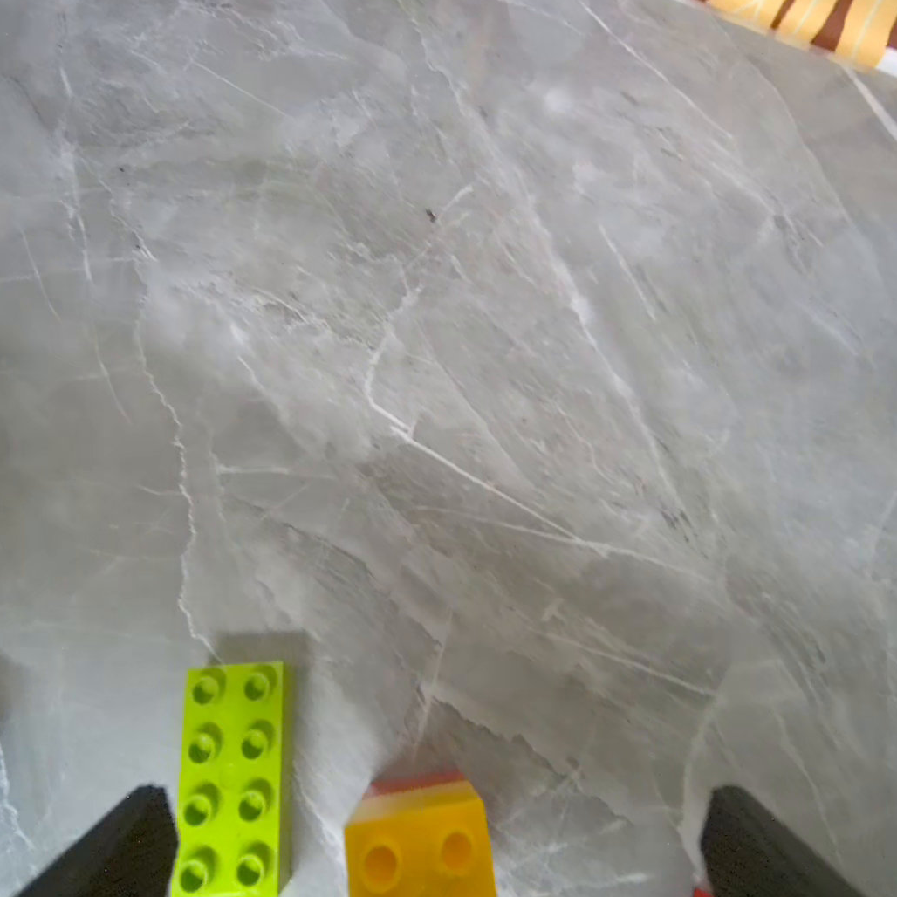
If they were matching objects, which would take up fewer pixels in this wrist-camera shot, the yellow square studded brick located at (421,896) or the lime-green long brick located at (233,782)? The lime-green long brick
If this were one lens of a stereo pair, which would show the smaller disparity between left and right images: the yellow square studded brick located at (421,896) or the lime-green long brick located at (233,782)? The lime-green long brick
Suppose the photo fades out column by column, beginning on the right. Is the lime-green long brick located at (233,782) gone before the middle of the picture? No
Suppose the lime-green long brick located at (233,782) gets towed away from the yellow square studded brick located at (421,896). Which side of the lime-green long brick located at (233,782) is at the front, left or right? Left
